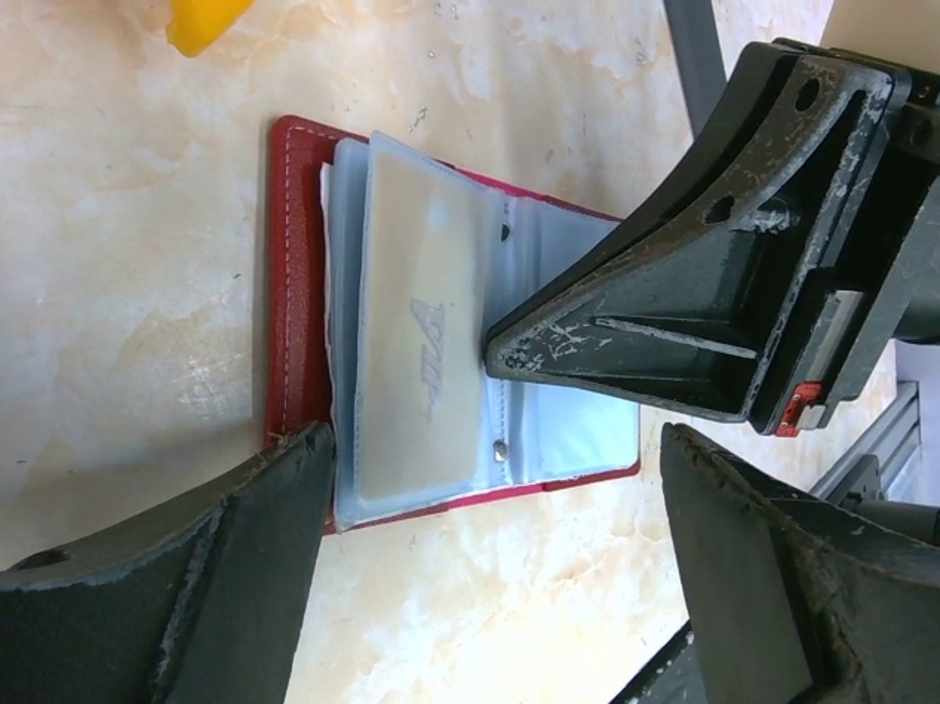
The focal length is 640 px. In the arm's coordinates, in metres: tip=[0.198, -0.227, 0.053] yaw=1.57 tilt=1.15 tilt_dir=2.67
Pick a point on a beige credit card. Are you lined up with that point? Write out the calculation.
Beige credit card: at (430, 208)
Where the gripper would land if it went straight down: (408, 434)
Offset right in the picture ≈ 0.003 m
Offset up in the picture ≈ 0.062 m
Picture right, in the arm's axes = (cos(yaw), sin(yaw)) = (cos(1.57), sin(1.57)) = (0.001, 1.000)
Picture up, in the arm's axes = (-sin(yaw), cos(yaw)) = (-1.000, 0.001)
Move = offset right × picture right + offset up × picture up = 0.003 × (0.001, 1.000) + 0.062 × (-1.000, 0.001) = (-0.062, 0.003) m
Goal = tip + move = (0.198, -0.227) + (-0.062, 0.003) = (0.136, -0.224) m
Distance to move = √((-0.062)² + 0.003²) = 0.062 m
Lined up (within 0.02 m)? 0.062 ≥ 0.02, so no
